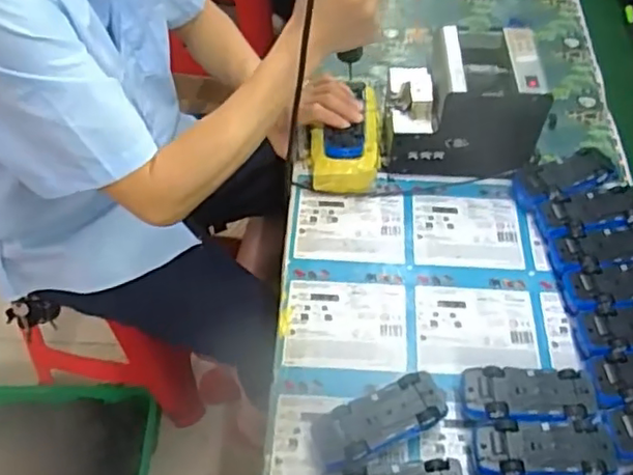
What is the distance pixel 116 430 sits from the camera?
1.32 m

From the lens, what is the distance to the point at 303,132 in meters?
0.85

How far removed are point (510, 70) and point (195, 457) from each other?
3.286 ft

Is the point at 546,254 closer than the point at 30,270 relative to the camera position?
Yes

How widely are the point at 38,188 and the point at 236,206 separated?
434mm

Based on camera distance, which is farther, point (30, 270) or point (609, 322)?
point (30, 270)

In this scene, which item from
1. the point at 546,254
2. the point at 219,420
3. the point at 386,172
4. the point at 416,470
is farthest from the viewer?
the point at 219,420

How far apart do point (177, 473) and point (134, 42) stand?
2.859ft

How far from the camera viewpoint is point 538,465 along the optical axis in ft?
1.84

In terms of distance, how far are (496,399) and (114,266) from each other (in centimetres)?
54.2

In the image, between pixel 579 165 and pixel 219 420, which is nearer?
pixel 579 165

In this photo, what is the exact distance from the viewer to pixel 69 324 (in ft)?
4.73

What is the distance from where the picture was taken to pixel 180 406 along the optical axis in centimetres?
130.4

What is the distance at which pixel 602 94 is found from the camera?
916mm

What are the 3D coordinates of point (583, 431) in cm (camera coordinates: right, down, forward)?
(25.2, 18.3, 57.6)

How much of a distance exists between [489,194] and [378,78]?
0.25m

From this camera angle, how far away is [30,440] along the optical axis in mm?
1312

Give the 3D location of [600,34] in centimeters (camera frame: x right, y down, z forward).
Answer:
(46.7, -33.4, 101.9)

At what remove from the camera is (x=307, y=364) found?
66.9 cm

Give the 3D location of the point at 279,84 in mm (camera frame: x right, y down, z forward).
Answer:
(-40, -165, 685)

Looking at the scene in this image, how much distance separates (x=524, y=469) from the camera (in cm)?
56.0

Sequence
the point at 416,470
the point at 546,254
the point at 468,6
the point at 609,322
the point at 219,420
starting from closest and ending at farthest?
the point at 416,470
the point at 609,322
the point at 546,254
the point at 468,6
the point at 219,420

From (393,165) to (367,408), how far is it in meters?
0.34
